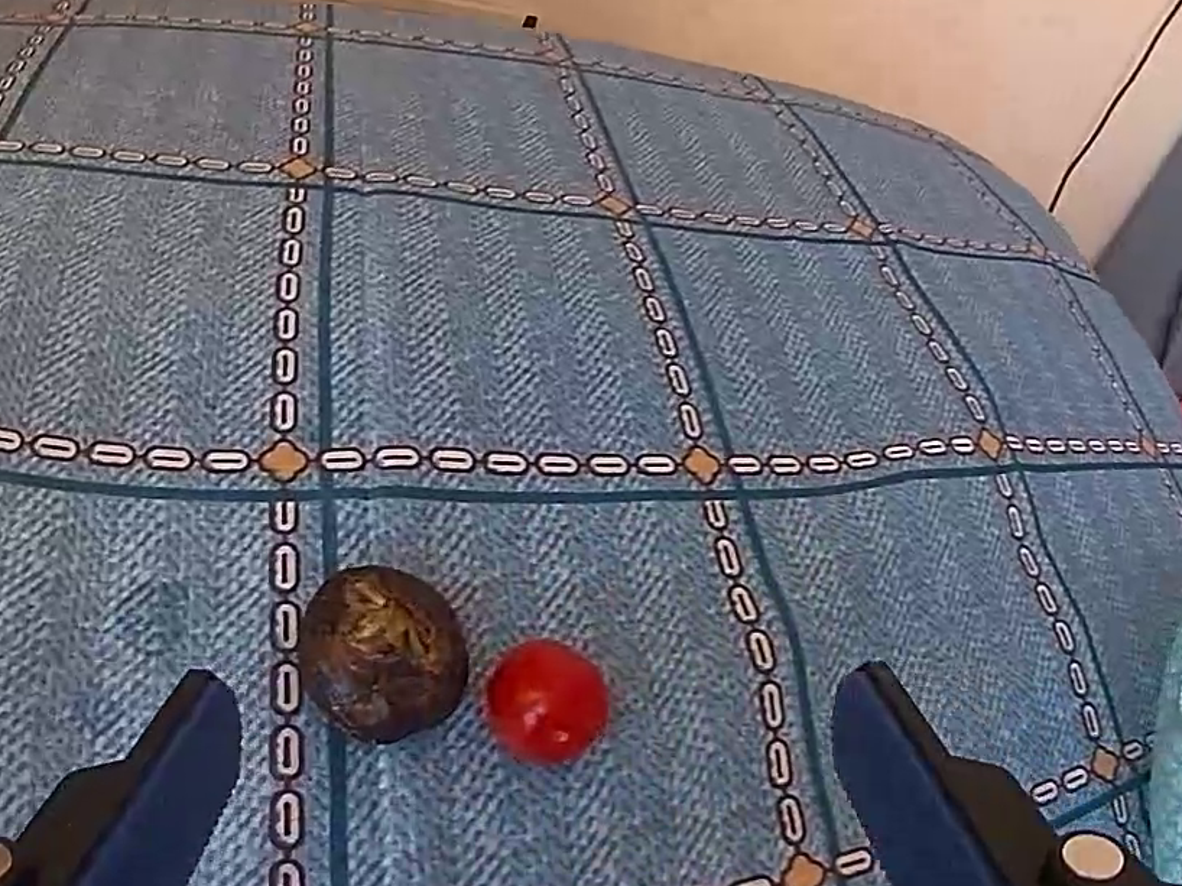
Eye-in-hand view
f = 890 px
From the viewpoint of this photo, the dark round fruit is 18.8 cm away.
Width-wise, the red tomato comes in at 2.9 cm.
The red tomato is at a depth of 19.3 cm.
Side to side, the width of the dark round fruit is about 3.9 cm.
